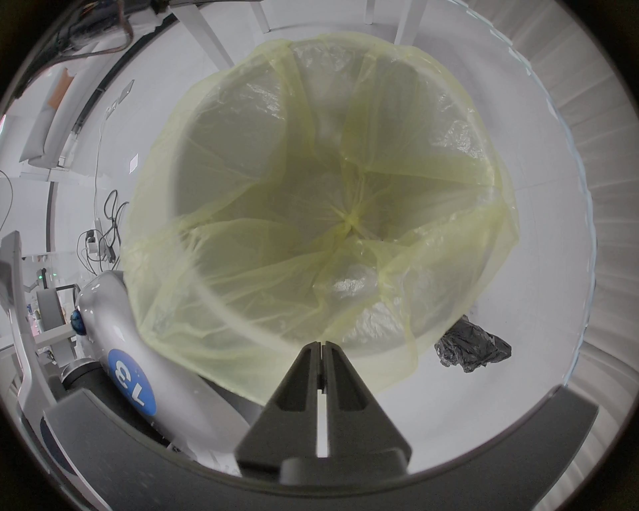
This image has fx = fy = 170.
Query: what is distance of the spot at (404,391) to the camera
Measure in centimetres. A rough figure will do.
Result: around 34cm
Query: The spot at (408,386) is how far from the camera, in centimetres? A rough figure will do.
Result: around 34cm
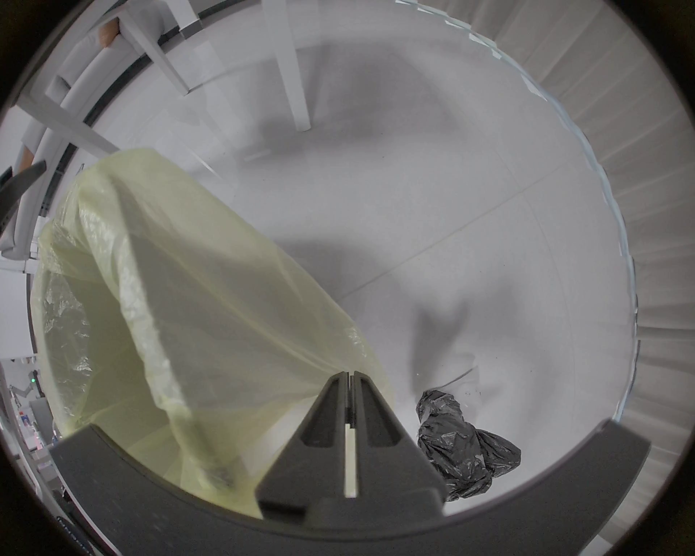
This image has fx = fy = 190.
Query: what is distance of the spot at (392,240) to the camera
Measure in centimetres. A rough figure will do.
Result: around 27cm
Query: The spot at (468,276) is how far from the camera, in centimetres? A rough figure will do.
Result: around 27cm
